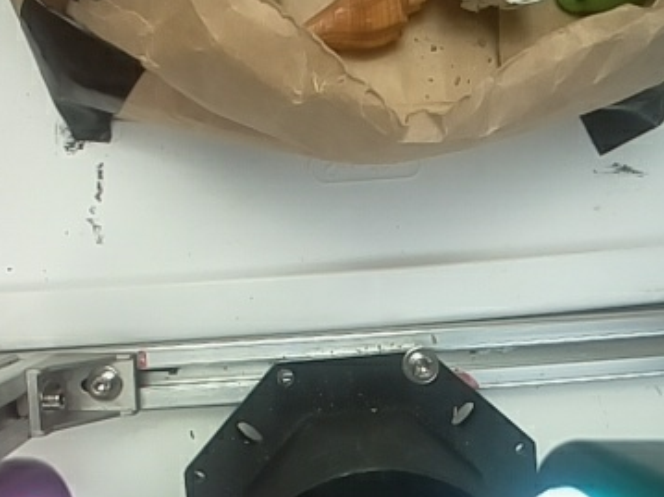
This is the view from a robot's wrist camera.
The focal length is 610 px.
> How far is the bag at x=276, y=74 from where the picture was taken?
16.7 cm
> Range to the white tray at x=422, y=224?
28.1 cm
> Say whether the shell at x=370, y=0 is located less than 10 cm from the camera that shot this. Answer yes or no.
no
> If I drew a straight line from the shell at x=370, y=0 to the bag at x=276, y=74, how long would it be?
11.4 cm
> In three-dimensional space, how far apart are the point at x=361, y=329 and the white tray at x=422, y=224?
5.5 cm
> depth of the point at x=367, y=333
27.7 cm
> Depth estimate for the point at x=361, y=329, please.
27.7 cm
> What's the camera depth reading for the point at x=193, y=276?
27.3 cm
